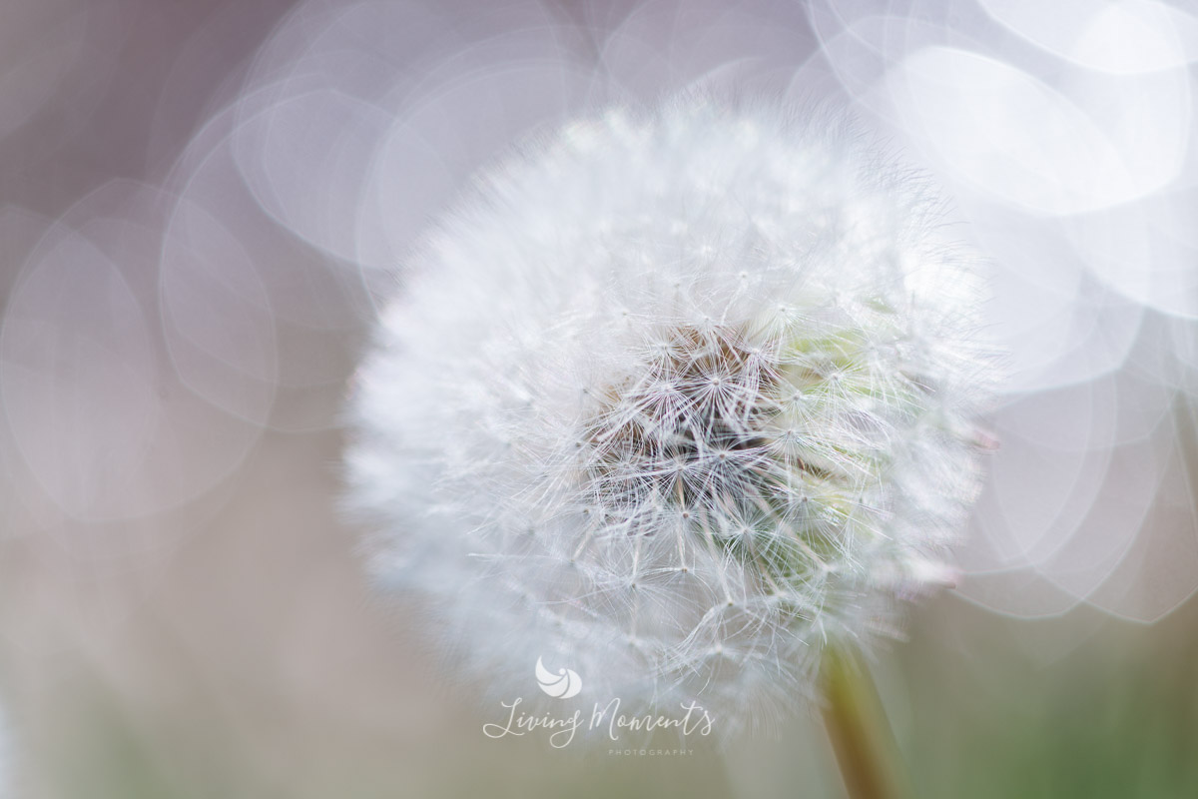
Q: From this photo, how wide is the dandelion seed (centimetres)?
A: 4.4
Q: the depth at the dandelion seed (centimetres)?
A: 7.0
